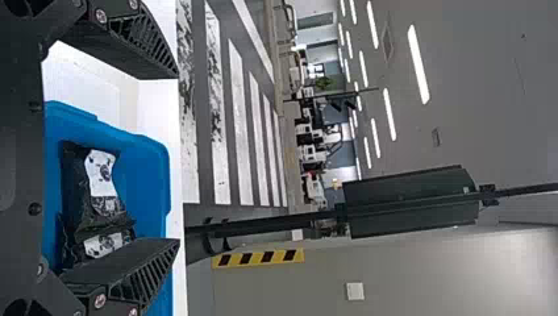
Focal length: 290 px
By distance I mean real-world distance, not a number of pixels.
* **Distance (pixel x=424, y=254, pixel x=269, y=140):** 3.82 meters.
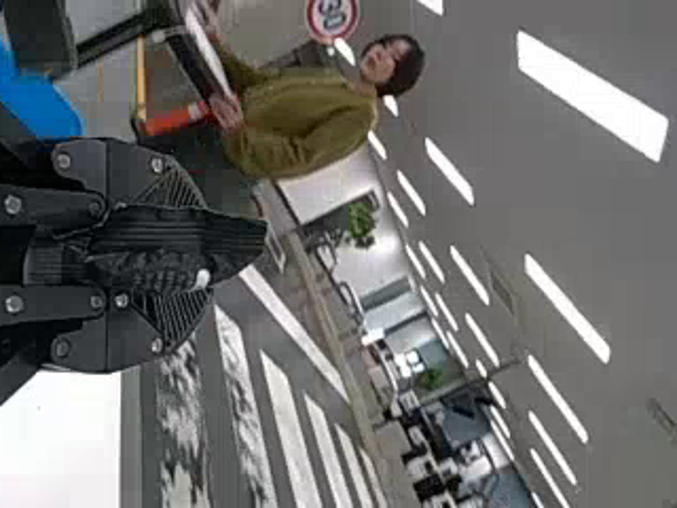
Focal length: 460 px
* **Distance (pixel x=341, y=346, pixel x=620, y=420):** 4.32 meters.
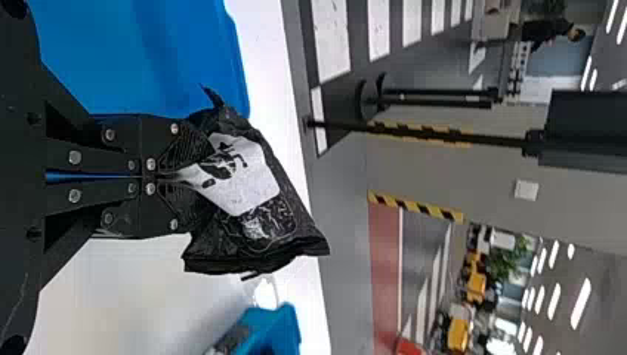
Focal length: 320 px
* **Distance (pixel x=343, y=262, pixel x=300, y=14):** 1.93 meters.
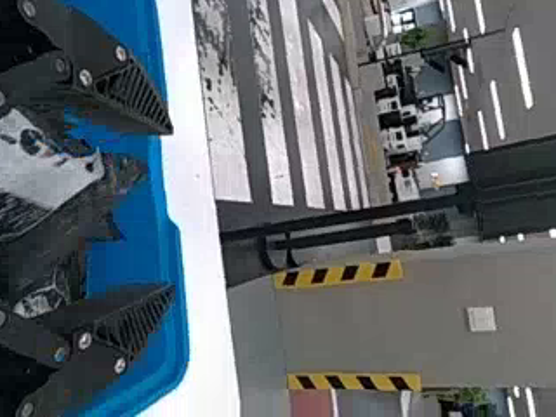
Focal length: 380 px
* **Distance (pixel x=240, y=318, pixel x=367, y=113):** 6.22 meters.
